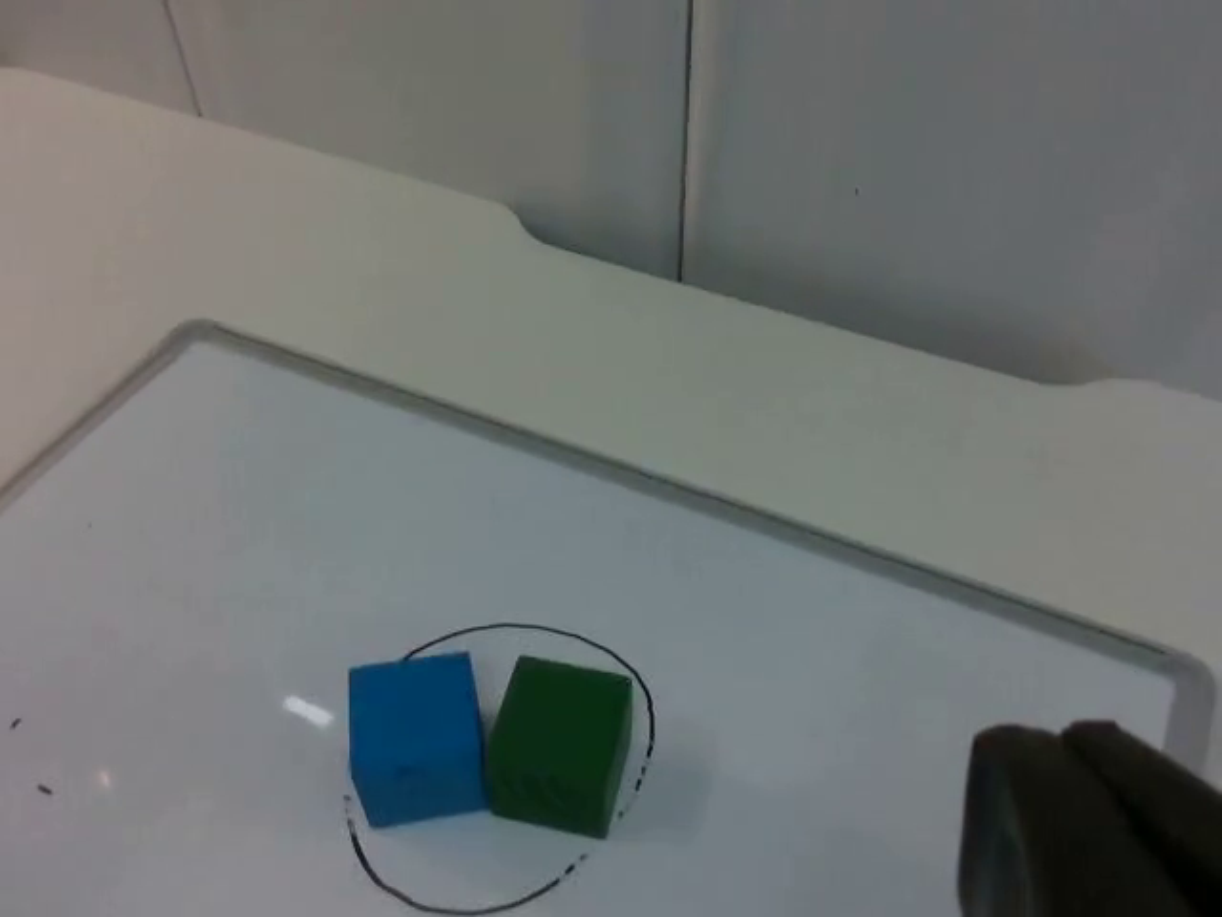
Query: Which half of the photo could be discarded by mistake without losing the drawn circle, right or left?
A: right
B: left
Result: A
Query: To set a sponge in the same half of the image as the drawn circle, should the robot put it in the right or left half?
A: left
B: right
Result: A
